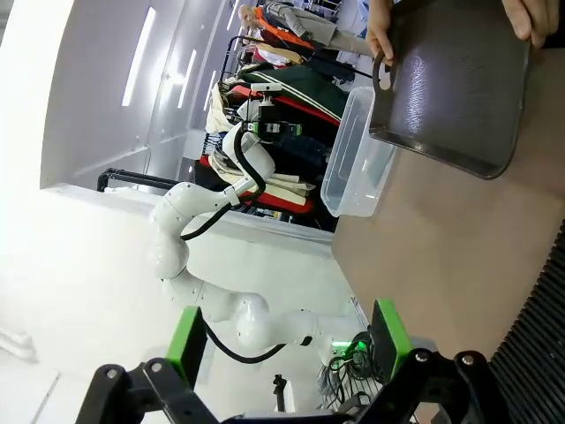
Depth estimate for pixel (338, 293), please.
7 ft

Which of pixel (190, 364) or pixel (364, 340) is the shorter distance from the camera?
Pixel (190, 364)

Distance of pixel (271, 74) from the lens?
6 ft

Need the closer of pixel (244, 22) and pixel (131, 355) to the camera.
Pixel (131, 355)

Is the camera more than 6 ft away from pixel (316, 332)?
No

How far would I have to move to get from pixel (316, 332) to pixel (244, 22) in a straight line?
10 ft

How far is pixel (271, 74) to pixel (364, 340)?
5 ft

